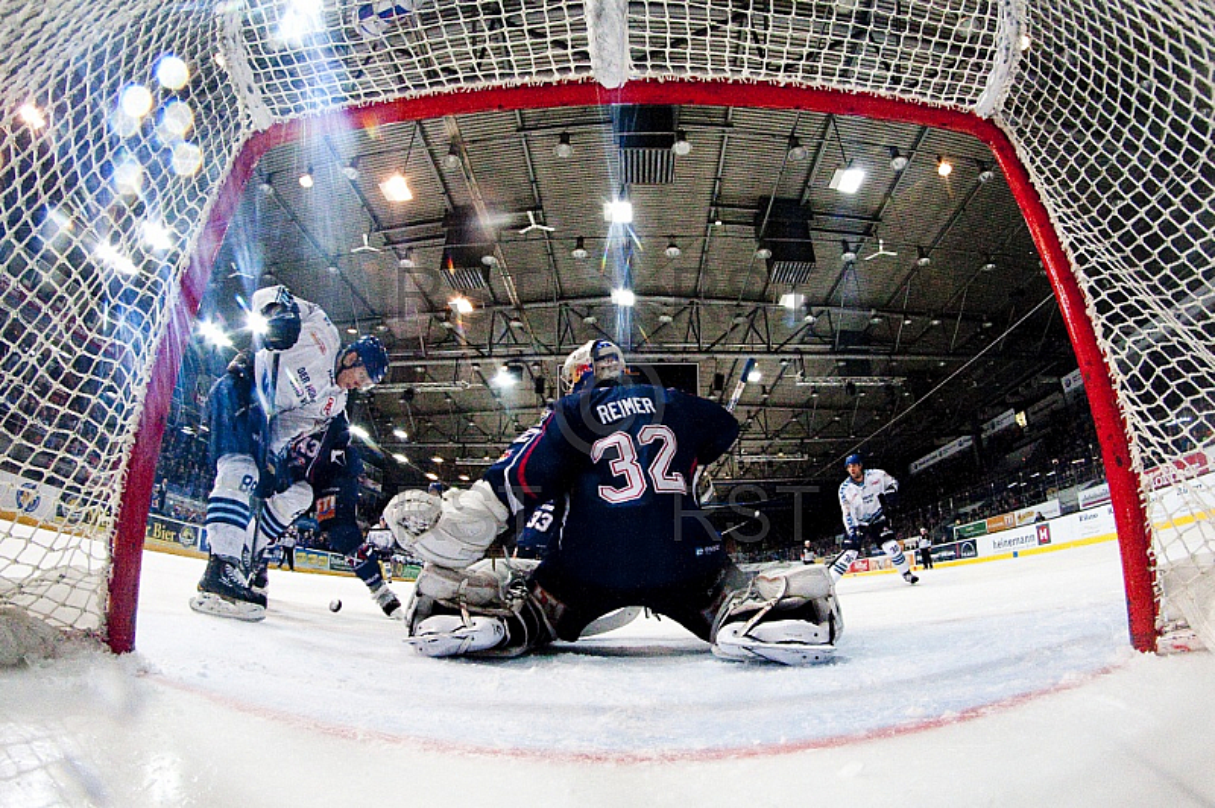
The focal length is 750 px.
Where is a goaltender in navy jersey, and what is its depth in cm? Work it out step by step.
Position in the image: (621, 485)
Opposite edges: (536, 579), (700, 400)
Apparent size = sqrt((700 - 536)^2 + (579 - 400)^2) = 243 px
Physical size ≈ 68.0 cm
Distance = focal length * physical size / apparent size = 750 * 68.0 / 243 = 209.9 cm
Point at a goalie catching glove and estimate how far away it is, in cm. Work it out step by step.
Position in the image: (447, 524)
Opposite edges: (388, 526), (504, 521)
Apparent size = sqrt((504 - 388)^2 + (526 - 521)^2) = 116 px
Physical size ≈ 31.3 cm
Distance = focal length * physical size / apparent size = 750 * 31.3 / 116 = 202.4 cm
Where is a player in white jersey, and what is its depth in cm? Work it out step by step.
Position in the image: (281, 447)
Opposite edges: (242, 617), (315, 304)
Apparent size = sqrt((315 - 242)^2 + (617 - 304)^2) = 321 px
Physical size ≈ 135.1 cm
Distance = focal length * physical size / apparent size = 750 * 135.1 / 321 = 315.7 cm
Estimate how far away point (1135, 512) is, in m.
1.493
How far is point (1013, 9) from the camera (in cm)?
169.6
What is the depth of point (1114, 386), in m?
1.553
